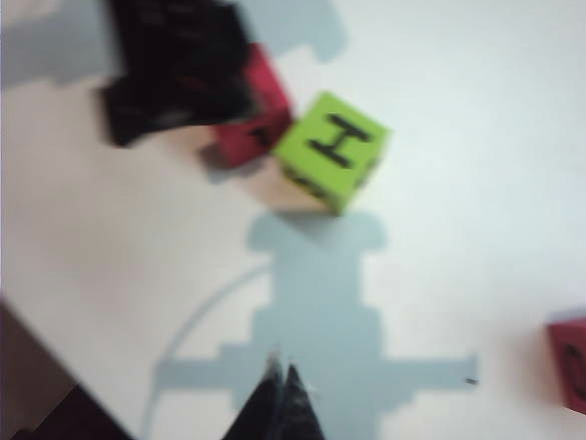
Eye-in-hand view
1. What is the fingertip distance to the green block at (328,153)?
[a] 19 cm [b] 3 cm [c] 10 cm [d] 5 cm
a
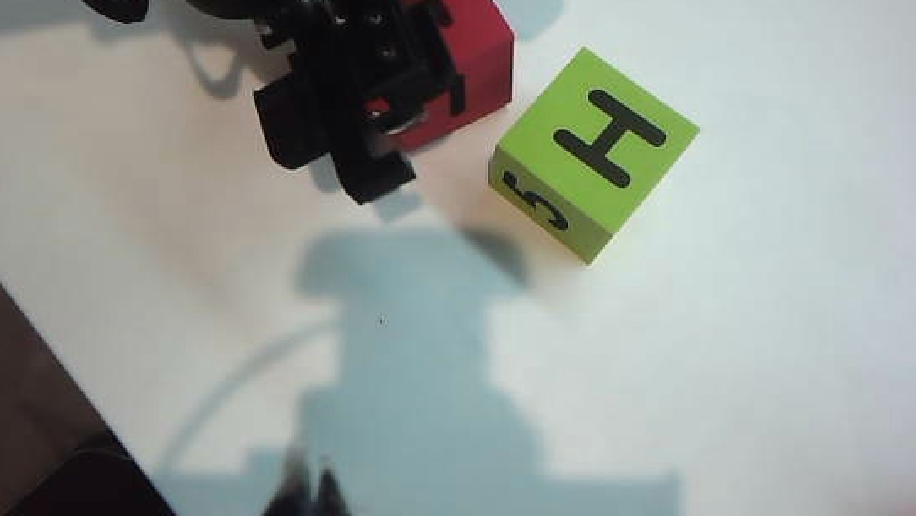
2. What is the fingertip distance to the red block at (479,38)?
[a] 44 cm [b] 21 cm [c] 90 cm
b
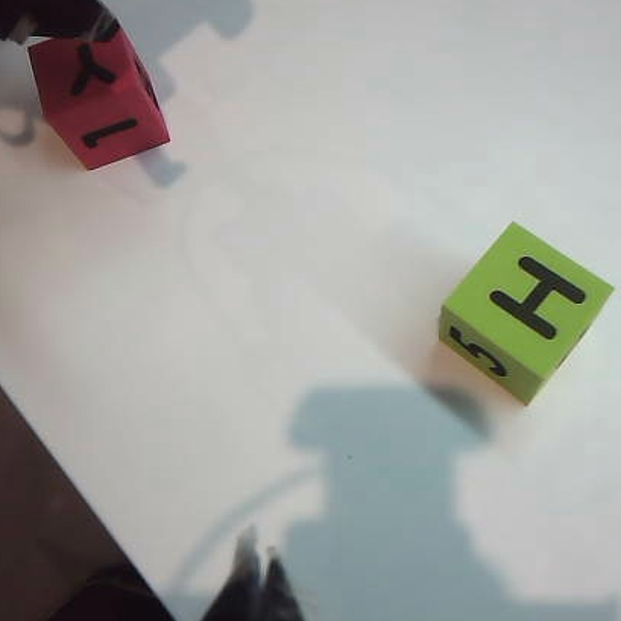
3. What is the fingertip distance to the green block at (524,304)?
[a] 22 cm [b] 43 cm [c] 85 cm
a
